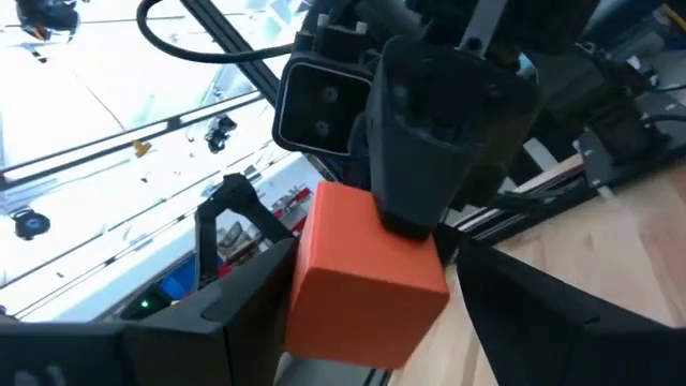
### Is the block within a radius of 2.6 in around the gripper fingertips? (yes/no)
yes

